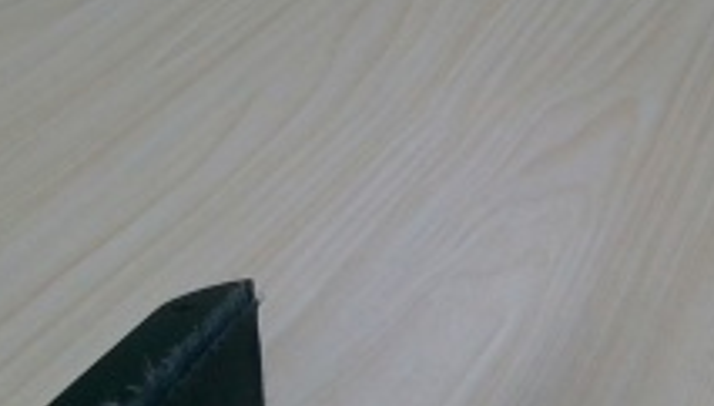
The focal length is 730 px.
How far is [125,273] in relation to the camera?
0.270 meters

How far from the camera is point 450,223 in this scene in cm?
27.2

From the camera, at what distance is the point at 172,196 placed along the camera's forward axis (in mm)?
293

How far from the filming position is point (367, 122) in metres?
0.310

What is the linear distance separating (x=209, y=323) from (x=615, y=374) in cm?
17.7

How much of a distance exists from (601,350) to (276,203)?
5.22 inches

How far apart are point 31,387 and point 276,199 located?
0.103 m

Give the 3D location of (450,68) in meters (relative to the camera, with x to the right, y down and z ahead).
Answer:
(0.043, -0.059, 0.330)

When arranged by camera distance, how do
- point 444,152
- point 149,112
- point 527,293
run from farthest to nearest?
point 149,112, point 444,152, point 527,293

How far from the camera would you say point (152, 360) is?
0.253 ft

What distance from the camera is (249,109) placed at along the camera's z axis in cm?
32.2

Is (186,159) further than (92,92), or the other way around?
(92,92)

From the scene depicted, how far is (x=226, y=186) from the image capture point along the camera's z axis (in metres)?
0.294

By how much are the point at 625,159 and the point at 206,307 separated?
0.774 feet

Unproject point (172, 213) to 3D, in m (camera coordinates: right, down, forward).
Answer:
(-0.067, 0.005, 0.287)

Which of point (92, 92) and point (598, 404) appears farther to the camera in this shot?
point (92, 92)

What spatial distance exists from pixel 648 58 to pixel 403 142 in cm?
12.4

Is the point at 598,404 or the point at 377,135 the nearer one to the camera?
the point at 598,404

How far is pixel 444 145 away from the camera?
0.299 meters

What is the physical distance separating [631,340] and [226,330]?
18.3 centimetres

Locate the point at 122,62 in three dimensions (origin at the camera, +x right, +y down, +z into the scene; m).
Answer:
(-0.101, -0.061, 0.348)

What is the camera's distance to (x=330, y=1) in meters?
0.367

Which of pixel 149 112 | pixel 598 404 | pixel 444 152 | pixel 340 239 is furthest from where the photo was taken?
pixel 149 112
